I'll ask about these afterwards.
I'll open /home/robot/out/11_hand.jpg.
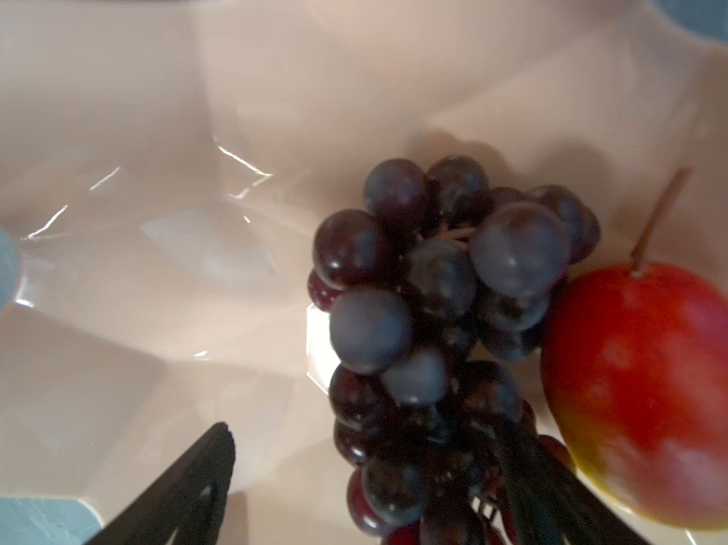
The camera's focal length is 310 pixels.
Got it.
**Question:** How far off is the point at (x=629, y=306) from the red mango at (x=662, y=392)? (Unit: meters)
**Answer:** 0.020m

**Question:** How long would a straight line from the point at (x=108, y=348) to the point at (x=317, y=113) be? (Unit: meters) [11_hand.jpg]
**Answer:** 0.132m

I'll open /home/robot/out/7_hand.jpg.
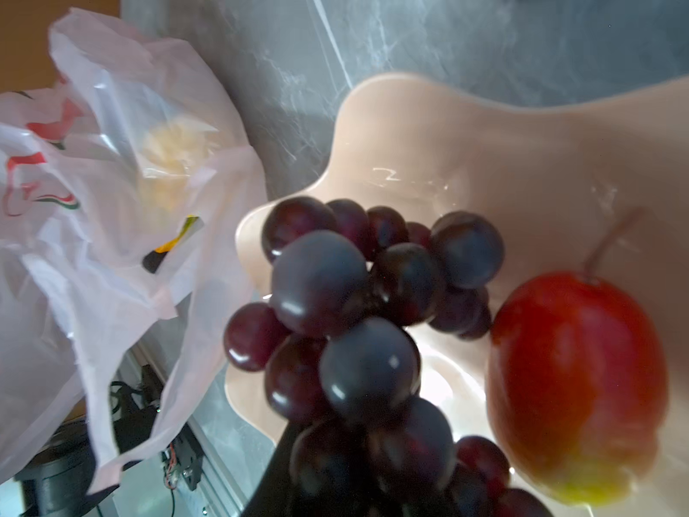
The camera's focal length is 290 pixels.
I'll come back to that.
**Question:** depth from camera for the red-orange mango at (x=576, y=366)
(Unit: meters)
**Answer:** 0.075m

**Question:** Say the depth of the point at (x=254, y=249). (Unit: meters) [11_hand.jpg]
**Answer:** 0.118m

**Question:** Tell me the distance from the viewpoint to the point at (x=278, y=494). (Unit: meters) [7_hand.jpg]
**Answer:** 0.062m

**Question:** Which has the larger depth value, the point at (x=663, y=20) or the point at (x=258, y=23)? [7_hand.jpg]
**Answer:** the point at (x=258, y=23)

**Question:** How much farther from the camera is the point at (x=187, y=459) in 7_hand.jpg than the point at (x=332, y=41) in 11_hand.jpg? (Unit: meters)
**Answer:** 0.339m

